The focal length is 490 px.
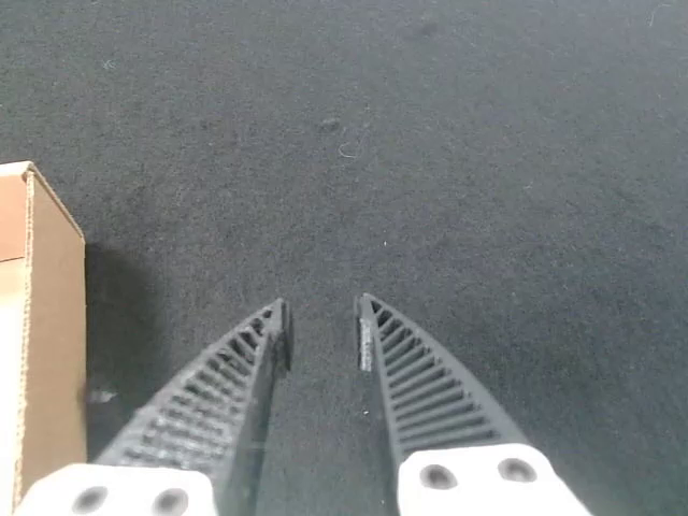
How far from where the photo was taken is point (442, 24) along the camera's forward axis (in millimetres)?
330

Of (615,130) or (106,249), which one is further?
(615,130)

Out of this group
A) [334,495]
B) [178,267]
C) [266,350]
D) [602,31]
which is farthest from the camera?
[602,31]

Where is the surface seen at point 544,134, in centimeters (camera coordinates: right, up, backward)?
(11.6, 6.6, -27.3)

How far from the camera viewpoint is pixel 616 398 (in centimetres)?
19.4

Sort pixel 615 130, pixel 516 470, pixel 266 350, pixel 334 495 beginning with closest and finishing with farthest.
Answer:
pixel 516 470, pixel 266 350, pixel 334 495, pixel 615 130

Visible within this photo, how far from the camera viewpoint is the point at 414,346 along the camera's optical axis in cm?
11.5

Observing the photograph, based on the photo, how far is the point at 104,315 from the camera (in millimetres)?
207

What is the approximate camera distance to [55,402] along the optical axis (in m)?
0.157

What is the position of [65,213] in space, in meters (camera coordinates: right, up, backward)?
(-0.116, 0.017, -0.209)

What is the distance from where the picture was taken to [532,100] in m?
0.289

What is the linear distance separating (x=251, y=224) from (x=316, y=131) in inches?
2.81

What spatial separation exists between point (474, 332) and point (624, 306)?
6.9 cm

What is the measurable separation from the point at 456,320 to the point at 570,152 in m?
0.126

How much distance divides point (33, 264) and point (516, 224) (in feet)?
0.672

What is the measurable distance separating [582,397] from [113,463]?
6.93 inches

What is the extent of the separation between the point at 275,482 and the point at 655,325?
0.171 meters

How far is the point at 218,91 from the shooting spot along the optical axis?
0.941 ft

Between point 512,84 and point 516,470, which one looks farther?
point 512,84

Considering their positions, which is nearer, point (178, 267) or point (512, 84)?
point (178, 267)

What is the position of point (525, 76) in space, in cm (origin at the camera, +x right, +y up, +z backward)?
(11.6, 10.8, -30.1)

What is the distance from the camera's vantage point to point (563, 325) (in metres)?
0.210

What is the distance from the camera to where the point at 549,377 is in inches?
7.79
